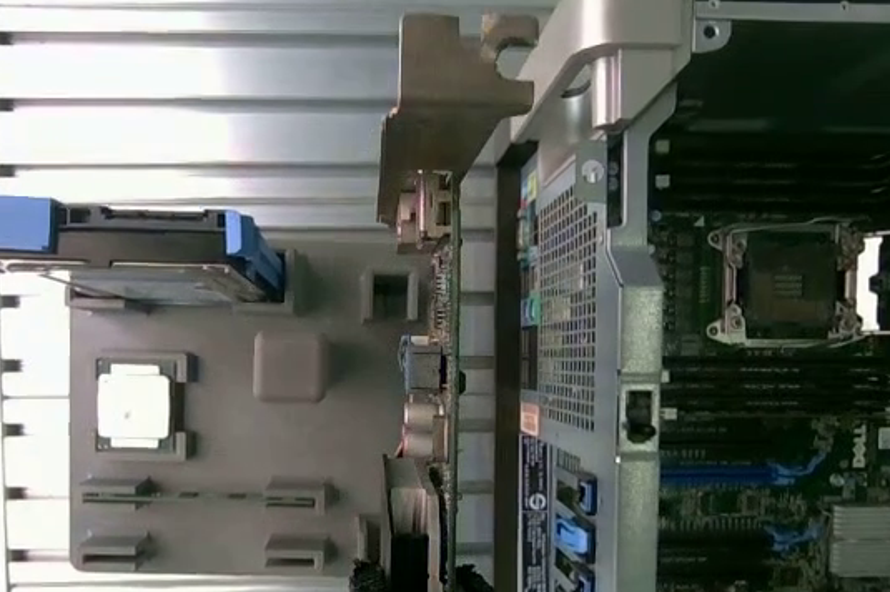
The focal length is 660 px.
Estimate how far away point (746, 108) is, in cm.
36.5
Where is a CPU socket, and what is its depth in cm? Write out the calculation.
Position in the image: (789, 273)
Edge pixels: (722, 284), (857, 284)
Size in pixels = 857 − 722 = 135 px
True size ≈ 8.3 cm
Distance = focal length × true size ÷ size in pixels = 660 × 8.3 ÷ 135 = 40.6 cm
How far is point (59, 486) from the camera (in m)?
0.411
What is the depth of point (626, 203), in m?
0.258
